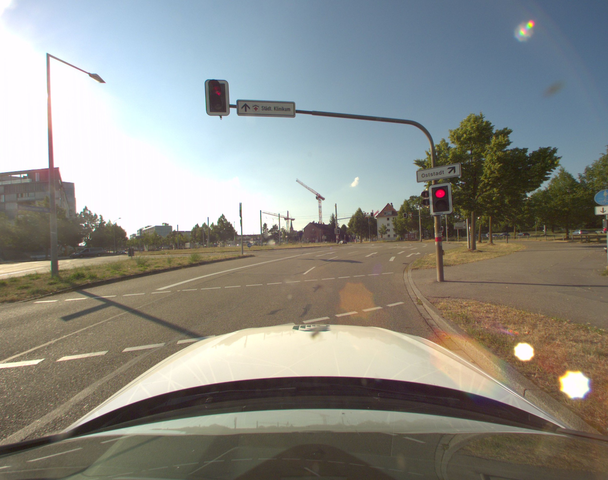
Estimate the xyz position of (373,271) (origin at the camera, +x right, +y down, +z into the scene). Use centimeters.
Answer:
(297, 148, 1037)

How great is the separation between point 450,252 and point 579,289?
42.6 feet

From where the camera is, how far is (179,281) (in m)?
8.76

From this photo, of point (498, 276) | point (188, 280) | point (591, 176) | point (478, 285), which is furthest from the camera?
point (591, 176)

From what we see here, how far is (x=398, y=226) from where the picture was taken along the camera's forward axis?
2551 inches

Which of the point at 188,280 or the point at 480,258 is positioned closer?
the point at 188,280

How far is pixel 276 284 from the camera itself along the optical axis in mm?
7892

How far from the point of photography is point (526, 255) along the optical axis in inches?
496

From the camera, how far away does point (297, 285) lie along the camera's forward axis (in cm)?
763

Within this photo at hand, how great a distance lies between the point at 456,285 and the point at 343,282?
3.40 m

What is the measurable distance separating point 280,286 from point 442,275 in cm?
561

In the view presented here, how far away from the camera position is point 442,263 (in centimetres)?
1119

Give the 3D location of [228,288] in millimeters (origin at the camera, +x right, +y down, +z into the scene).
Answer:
(-2550, 1580, 7247)

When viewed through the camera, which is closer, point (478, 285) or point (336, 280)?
point (478, 285)

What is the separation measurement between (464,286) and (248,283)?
22.1ft

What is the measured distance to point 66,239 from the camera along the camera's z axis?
49.2 meters

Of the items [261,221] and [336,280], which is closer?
[336,280]

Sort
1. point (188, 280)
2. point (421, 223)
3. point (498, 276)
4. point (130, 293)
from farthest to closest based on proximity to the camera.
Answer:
point (421, 223) → point (188, 280) → point (498, 276) → point (130, 293)

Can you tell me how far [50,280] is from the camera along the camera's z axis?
8.36 meters

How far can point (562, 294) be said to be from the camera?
5068 mm

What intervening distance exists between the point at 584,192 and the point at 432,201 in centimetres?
4532

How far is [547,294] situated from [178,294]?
9.39 metres

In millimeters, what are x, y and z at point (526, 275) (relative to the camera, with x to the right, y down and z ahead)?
(7093, 1194, 7403)
